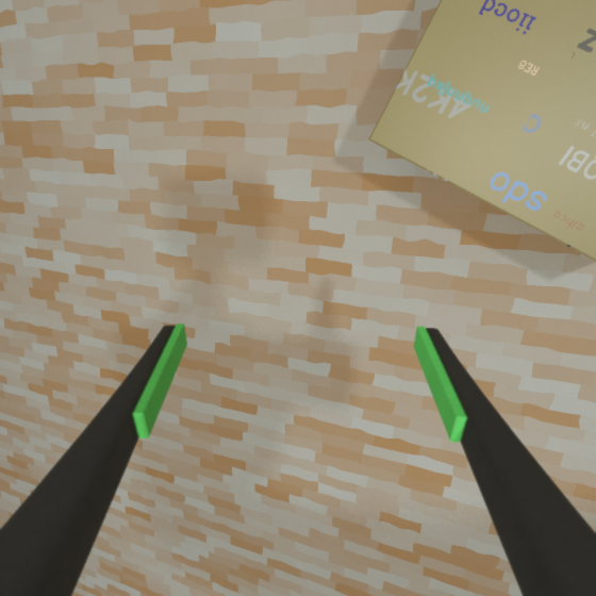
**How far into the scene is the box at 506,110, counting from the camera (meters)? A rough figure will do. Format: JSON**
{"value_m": 0.17}

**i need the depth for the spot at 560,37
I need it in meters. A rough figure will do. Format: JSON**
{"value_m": 0.15}

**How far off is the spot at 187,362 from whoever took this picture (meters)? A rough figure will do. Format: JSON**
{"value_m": 0.37}

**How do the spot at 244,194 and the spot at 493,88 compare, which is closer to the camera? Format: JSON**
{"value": "spot at 493,88"}

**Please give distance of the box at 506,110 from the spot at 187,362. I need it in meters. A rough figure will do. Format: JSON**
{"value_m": 0.30}

